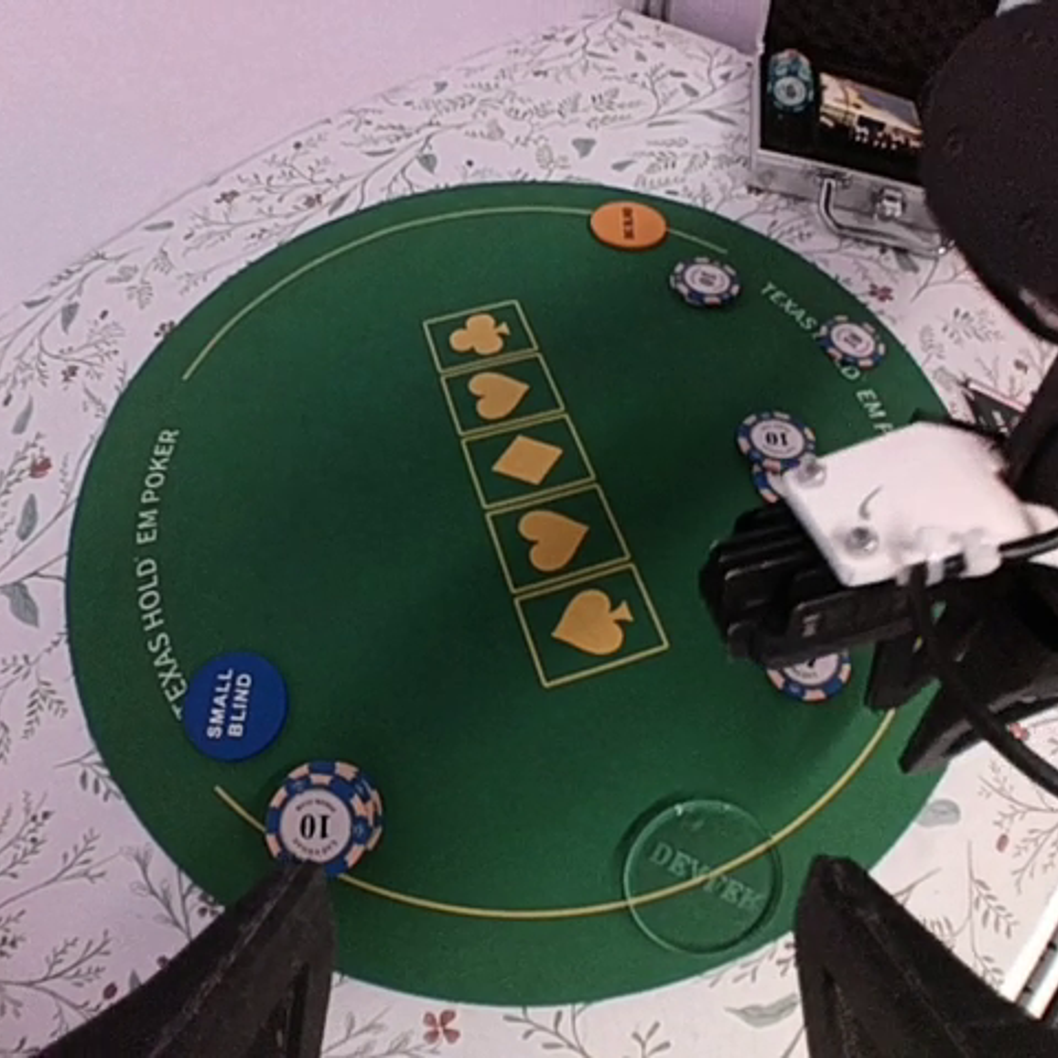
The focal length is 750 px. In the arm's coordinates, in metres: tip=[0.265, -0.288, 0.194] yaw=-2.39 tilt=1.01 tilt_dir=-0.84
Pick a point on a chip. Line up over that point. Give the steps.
Chip: pixel (816, 682)
Where the gripper would land: (546, 927)
Offset right in the picture ≈ 0.113 m
Offset up in the picture ≈ 0.097 m
Picture right, in the arm's axes = (cos(yaw), sin(yaw)) = (cos(-2.39), sin(-2.39)) = (-0.731, -0.683)
Picture up, in the arm's axes = (-sin(yaw), cos(yaw)) = (0.683, -0.731)
Move = offset right × picture right + offset up × picture up = 0.113 × (-0.731, -0.683) + 0.097 × (0.683, -0.731) = (-0.016, -0.148) m
Goal = tip + move = (0.265, -0.288) + (-0.016, -0.148) = (0.249, -0.436) m
Distance to move = √((-0.016)² + (-0.148)²) = 0.149 m
Lined up already (within 0.02 m)? 0.149 ≥ 0.02, so no
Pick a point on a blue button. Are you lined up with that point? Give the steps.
Blue button: pixel (239, 699)
Where the gripper would land: (546, 927)
Offset right in the picture ≈ -0.131 m
Offset up in the picture ≈ 0.084 m
Picture right, in the arm's axes = (cos(yaw), sin(yaw)) = (cos(-2.39), sin(-2.39)) = (-0.731, -0.683)
Picture up, in the arm's axes = (-sin(yaw), cos(yaw)) = (0.683, -0.731)
Move = offset right × picture right + offset up × picture up = -0.131 × (-0.731, -0.683) + 0.084 × (0.683, -0.731) = (0.153, 0.028) m
Goal = tip + move = (0.265, -0.288) + (0.153, 0.028) = (0.418, -0.260) m
Distance to move = √(0.153² + 0.028²) = 0.156 m
Lined up (within 0.02 m)? 0.156 ≥ 0.02, so no
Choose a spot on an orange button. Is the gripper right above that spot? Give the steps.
Orange button: pixel (624, 225)
Where the gripper would land: (546, 927)
Offset right in the picture ≈ 0.045 m
Offset up in the picture ≈ 0.398 m
Picture right, in the arm's axes = (cos(yaw), sin(yaw)) = (cos(-2.39), sin(-2.39)) = (-0.731, -0.683)
Picture up, in the arm's axes = (-sin(yaw), cos(yaw)) = (0.683, -0.731)
Move = offset right × picture right + offset up × picture up = 0.045 × (-0.731, -0.683) + 0.398 × (0.683, -0.731) = (0.239, -0.322) m
Goal = tip + move = (0.265, -0.288) + (0.239, -0.322) = (0.504, -0.610) m
Distance to move = √(0.239² + (-0.322)²) = 0.401 m
Lined up (within 0.02 m)? 0.401 ≥ 0.02, so no
